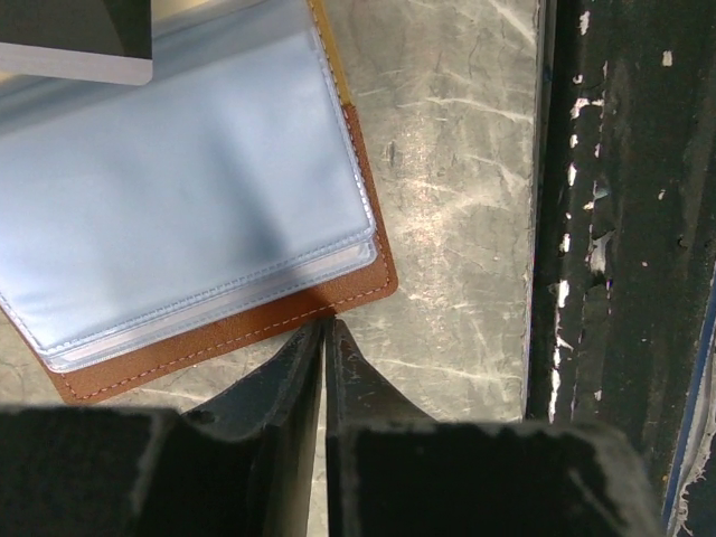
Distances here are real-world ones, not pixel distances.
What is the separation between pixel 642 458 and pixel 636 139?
0.451 ft

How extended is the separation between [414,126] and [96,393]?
12.0 cm

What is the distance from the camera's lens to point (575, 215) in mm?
156

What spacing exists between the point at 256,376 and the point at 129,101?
0.216 feet

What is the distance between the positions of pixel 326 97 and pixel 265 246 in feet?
0.129

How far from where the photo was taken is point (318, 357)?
130mm

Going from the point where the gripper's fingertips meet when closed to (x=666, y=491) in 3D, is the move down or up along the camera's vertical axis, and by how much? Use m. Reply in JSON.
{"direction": "down", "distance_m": 0.081}

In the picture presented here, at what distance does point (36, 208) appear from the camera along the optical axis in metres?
0.107

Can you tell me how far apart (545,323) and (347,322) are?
71 millimetres

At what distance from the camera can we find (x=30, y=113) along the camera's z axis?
0.331ft

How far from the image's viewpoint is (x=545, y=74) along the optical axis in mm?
138

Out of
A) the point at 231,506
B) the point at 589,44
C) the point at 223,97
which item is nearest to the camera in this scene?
the point at 231,506

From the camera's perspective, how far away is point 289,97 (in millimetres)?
111

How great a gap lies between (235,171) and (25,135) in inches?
1.78

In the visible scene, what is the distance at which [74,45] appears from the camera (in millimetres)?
86

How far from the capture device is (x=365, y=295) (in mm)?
147

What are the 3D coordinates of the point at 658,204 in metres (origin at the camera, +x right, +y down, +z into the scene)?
(0.098, -0.021, 0.160)

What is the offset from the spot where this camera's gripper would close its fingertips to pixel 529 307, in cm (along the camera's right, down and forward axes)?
(6.9, -0.5, 1.7)

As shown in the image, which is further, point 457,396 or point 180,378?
point 457,396

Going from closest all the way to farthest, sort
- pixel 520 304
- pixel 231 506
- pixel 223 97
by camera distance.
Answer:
pixel 231 506
pixel 223 97
pixel 520 304

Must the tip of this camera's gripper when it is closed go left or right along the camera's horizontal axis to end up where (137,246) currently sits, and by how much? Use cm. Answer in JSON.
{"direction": "left", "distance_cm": 4.3}

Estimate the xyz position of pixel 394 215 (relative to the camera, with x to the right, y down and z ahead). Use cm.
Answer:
(1.1, -1.6, 14.3)

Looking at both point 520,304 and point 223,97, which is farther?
point 520,304

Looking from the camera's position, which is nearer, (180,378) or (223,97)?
(223,97)

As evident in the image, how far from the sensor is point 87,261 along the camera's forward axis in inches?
4.50

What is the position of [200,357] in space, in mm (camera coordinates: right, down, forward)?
(-47, 27, 143)

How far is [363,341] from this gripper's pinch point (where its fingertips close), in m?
0.016
